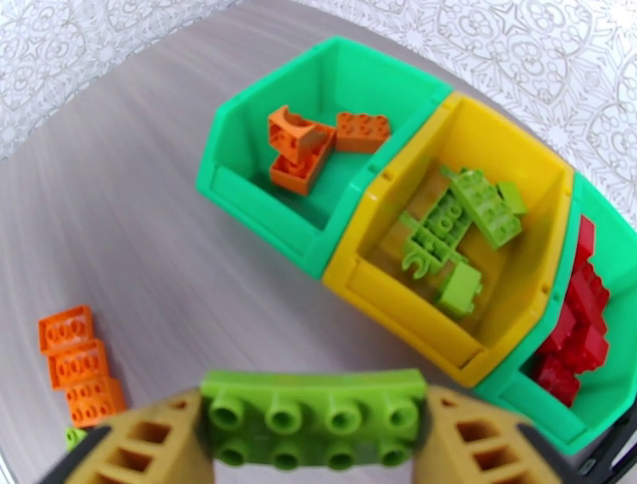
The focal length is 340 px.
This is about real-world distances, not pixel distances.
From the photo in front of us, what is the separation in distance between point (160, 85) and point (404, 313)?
1.261ft

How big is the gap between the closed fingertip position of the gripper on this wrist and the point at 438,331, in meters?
0.11

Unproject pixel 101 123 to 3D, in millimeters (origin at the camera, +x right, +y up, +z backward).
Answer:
(-266, 150, -324)

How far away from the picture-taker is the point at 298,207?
10.41 inches

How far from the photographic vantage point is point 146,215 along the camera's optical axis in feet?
0.87

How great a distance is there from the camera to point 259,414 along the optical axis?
0.08 metres

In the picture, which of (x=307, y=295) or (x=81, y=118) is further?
(x=81, y=118)

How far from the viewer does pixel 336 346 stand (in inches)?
8.65

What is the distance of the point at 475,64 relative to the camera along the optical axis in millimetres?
354

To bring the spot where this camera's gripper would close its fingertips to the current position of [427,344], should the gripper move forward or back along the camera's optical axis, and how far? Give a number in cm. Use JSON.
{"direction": "forward", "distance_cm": 9.3}

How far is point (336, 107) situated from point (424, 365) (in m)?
0.25

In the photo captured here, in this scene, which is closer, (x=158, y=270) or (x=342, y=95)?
(x=158, y=270)

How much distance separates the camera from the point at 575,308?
19.6 cm

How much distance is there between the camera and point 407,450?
79mm

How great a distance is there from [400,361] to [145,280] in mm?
202

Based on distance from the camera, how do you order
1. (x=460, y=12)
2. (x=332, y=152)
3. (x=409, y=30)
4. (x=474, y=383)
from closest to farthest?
1. (x=474, y=383)
2. (x=332, y=152)
3. (x=460, y=12)
4. (x=409, y=30)

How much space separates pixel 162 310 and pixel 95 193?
0.16 m

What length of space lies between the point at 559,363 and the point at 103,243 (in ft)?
1.28

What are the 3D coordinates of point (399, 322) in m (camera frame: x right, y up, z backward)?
(0.049, -0.046, -0.188)

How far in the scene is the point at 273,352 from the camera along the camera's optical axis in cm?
21.8

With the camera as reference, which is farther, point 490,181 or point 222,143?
point 490,181

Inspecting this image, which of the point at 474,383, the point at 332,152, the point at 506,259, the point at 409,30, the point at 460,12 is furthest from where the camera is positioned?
the point at 409,30

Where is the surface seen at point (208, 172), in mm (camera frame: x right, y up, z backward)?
(-79, 53, -231)

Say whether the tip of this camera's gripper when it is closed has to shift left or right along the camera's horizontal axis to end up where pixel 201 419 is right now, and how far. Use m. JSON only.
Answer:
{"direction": "left", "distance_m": 0.033}

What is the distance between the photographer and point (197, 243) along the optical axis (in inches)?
9.99

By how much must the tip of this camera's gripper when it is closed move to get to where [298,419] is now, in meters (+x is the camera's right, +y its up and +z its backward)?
(-0.007, 0.004, 0.012)

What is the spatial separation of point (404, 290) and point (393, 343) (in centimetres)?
5.4
